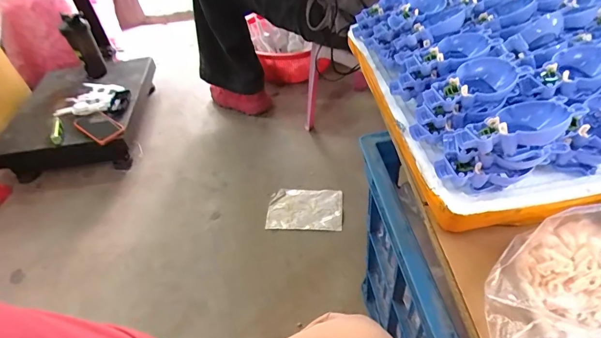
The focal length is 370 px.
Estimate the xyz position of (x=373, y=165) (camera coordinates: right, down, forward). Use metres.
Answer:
(0.099, -0.005, 0.503)

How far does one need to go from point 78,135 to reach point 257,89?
579mm

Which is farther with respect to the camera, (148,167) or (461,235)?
(148,167)

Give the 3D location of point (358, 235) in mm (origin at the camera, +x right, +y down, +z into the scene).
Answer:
(141, 161, 900)

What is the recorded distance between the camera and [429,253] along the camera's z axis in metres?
0.462

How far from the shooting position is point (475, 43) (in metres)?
0.448

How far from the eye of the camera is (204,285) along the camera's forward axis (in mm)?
854

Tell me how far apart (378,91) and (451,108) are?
0.138 m

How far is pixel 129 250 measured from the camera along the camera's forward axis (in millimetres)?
934

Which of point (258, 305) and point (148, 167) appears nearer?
point (258, 305)

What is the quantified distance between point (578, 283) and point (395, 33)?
0.372m

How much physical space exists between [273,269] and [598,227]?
2.127ft

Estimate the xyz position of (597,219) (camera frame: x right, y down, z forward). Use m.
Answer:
(0.278, 0.047, 0.345)

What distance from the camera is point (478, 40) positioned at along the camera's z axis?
448 millimetres

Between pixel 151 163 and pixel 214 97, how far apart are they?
1.148 feet

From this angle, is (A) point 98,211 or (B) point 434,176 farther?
(A) point 98,211

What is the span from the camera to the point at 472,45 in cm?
44.8

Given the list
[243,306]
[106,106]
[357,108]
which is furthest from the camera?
[357,108]

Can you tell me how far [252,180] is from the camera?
1.109 metres

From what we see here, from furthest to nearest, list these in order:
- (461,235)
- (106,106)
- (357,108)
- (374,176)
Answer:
(357,108) > (106,106) > (374,176) > (461,235)

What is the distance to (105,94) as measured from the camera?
4.014ft

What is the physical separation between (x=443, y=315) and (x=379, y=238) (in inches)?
10.09

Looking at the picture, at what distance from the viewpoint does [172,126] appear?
1263 millimetres
